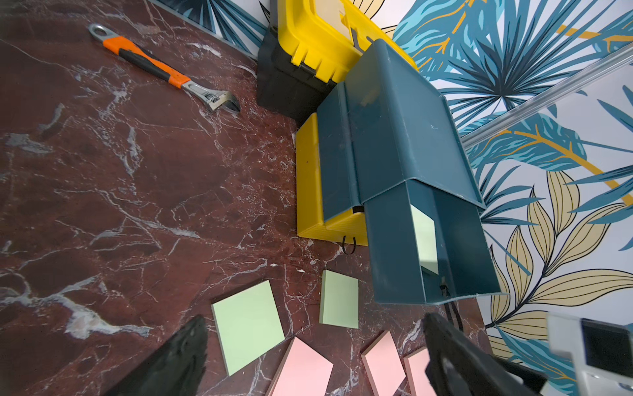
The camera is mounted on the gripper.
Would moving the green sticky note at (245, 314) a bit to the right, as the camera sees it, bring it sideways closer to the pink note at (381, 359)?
yes
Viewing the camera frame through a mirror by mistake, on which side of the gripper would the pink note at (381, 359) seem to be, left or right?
left
